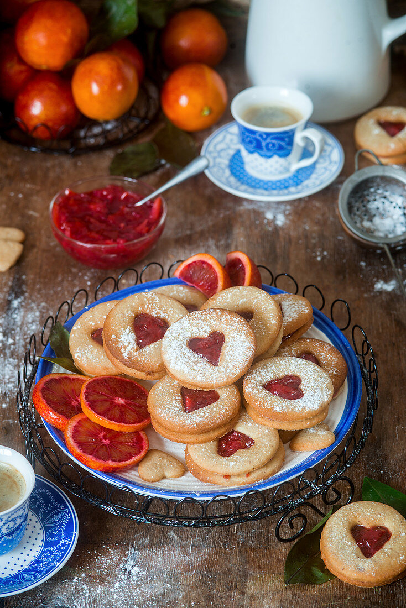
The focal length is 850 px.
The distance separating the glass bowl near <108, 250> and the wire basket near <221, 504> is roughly 22.3 centimeters.
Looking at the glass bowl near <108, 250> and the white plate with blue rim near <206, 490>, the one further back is the glass bowl.
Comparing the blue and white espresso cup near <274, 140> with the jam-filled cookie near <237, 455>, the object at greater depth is the blue and white espresso cup.
